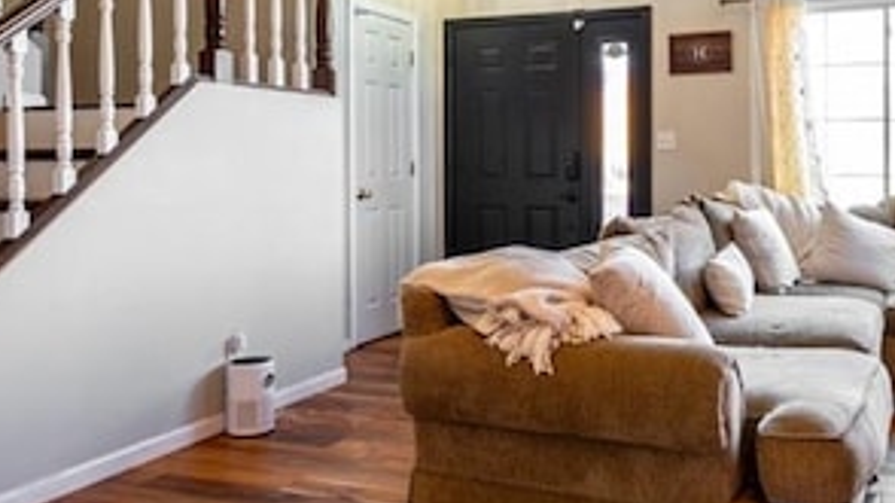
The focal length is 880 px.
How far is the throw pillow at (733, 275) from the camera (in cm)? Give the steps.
Edges: (730, 242), (730, 317)
True size ≈ 31.2 cm
Size in the image = 317 - 242 = 75 px
Depth = focal length × true size / size in the image = 880 × 31.2 / 75 = 366.1 cm
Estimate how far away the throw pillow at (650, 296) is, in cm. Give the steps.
Edges: (612, 247), (705, 345)
True size ≈ 35.7 cm
Size in the image = √((705 - 612)² + (345 - 247)²) = 135 px
Depth = focal length × true size / size in the image = 880 × 35.7 / 135 = 232.7 cm
